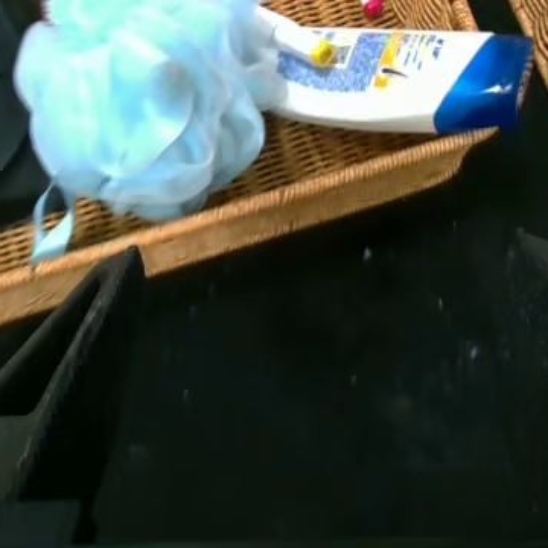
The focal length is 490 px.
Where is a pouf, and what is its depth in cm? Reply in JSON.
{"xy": [136, 107], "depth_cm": 22.5}
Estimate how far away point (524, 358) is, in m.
0.309
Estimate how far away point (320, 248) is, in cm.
32.4
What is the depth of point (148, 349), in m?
0.306
